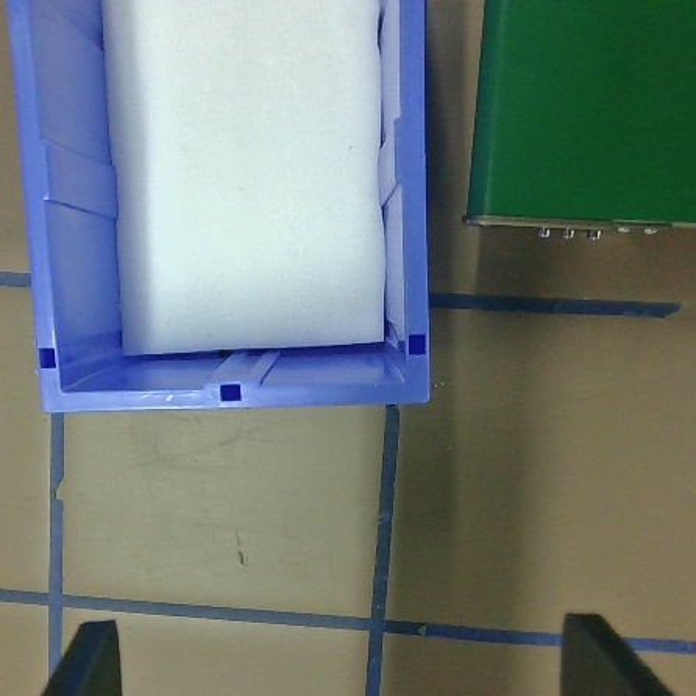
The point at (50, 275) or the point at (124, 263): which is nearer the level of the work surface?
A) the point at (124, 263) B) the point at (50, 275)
A
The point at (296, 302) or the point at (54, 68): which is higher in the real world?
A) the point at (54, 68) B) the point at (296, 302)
A
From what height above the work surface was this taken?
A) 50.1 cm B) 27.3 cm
A
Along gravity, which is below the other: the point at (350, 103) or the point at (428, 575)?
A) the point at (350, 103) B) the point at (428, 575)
B
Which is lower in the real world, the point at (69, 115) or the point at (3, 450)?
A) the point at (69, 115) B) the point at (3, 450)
B
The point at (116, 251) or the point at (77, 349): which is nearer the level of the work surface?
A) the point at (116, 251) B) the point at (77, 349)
A
